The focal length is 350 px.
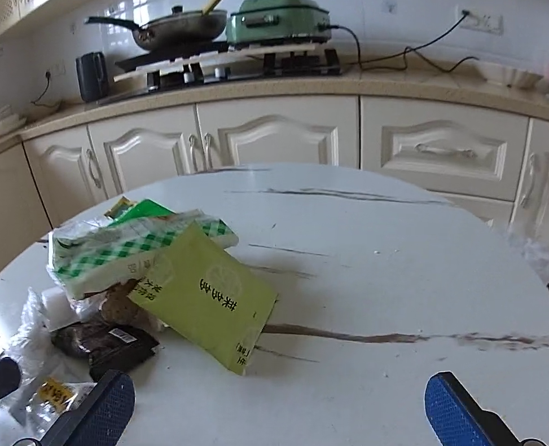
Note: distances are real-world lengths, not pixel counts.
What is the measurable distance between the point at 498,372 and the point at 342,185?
299mm

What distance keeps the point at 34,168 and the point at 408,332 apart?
4.685 ft

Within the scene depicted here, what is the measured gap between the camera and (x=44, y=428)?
15.8 centimetres

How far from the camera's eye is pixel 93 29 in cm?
137.9

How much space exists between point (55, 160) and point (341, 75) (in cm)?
101.2

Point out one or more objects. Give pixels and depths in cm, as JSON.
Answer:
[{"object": "stove-top pan", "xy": [179, 32], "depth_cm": 95.3}]

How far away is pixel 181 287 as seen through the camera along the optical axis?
0.697 ft

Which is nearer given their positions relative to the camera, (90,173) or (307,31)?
(307,31)

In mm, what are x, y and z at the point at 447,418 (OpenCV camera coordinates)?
(53, 58, 84)

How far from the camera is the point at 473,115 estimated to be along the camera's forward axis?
689 millimetres

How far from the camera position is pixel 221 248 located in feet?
0.83

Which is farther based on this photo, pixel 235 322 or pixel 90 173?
pixel 90 173

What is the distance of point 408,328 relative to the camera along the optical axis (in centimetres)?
21.8

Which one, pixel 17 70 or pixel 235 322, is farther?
pixel 17 70

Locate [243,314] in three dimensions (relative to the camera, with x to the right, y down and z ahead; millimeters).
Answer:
(-21, 60, 223)

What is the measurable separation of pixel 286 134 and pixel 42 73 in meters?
1.68

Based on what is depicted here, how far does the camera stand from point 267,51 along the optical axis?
869 mm

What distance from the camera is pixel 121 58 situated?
142.7 cm
